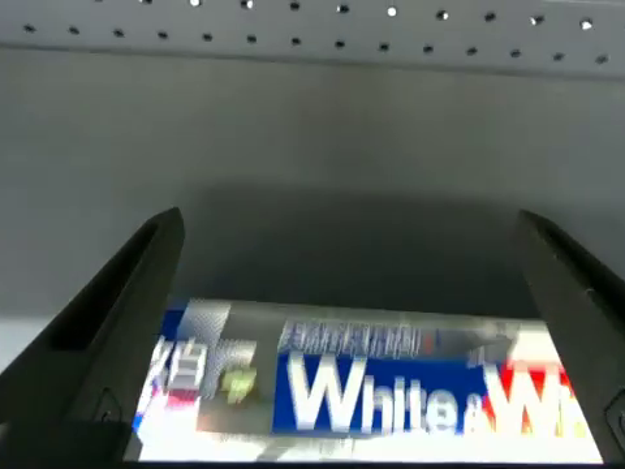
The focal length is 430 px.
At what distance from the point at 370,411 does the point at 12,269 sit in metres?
0.188

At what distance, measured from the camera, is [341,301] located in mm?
208

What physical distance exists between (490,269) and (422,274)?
0.035 metres

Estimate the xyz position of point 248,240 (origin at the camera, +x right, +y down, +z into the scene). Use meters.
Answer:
(-0.033, 0.003, 0.221)

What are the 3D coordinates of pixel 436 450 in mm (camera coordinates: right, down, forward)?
(40, 69, 135)

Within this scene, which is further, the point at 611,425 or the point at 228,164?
the point at 228,164

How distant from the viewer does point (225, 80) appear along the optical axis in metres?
0.262

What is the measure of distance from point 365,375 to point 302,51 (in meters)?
0.200

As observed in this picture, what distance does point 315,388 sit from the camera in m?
0.141

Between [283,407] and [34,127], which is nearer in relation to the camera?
[283,407]

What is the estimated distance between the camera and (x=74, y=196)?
0.229 m

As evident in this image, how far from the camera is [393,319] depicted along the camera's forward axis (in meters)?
0.148

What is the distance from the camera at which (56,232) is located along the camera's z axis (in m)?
0.221

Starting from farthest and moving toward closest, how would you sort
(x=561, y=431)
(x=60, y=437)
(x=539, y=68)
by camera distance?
(x=539, y=68) → (x=561, y=431) → (x=60, y=437)

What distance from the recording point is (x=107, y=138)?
9.58 inches

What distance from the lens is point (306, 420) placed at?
138 millimetres

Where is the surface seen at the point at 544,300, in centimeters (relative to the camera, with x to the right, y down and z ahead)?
(5.9, 1.7, 10.7)

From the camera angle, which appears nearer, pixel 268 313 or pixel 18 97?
pixel 268 313

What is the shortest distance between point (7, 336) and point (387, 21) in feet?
0.830

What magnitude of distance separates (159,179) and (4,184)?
3.25 inches

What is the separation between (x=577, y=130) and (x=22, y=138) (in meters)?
0.322

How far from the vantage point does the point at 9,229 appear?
22.2 cm

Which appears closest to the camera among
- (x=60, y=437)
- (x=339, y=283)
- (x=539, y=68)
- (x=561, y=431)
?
(x=60, y=437)
